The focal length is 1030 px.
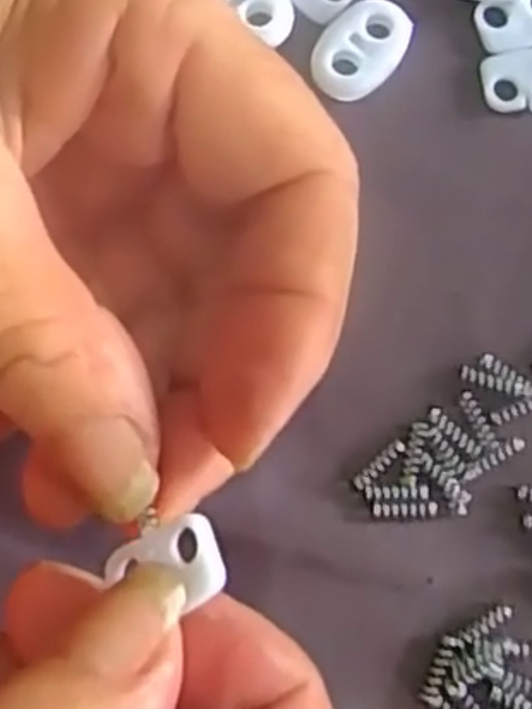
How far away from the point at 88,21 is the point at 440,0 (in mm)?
90

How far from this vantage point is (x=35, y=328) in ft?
0.469

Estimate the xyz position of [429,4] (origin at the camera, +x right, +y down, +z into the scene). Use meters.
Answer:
(0.033, -0.071, 0.200)

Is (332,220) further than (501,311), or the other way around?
(501,311)

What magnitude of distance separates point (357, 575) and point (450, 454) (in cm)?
2.7

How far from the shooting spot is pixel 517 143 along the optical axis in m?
0.198

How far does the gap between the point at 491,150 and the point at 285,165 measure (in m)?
0.068

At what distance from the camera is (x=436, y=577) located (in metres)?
0.192

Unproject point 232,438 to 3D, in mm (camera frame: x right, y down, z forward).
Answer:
(-5, 12, 149)

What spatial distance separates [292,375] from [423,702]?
7.5cm

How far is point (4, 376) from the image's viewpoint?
0.145 m

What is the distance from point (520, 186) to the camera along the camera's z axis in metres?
0.197

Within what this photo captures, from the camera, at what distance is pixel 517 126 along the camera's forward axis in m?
0.199

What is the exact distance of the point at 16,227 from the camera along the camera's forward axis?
0.146 m

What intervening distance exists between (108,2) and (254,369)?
0.181 ft

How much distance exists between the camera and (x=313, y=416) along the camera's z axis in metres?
0.196

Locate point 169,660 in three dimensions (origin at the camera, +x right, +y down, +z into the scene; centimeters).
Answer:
(-1.2, 3.9, 14.1)

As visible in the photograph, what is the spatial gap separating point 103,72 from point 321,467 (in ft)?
0.280

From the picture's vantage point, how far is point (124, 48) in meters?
0.141

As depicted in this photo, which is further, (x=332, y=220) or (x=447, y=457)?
(x=447, y=457)

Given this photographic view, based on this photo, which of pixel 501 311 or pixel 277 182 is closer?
pixel 277 182
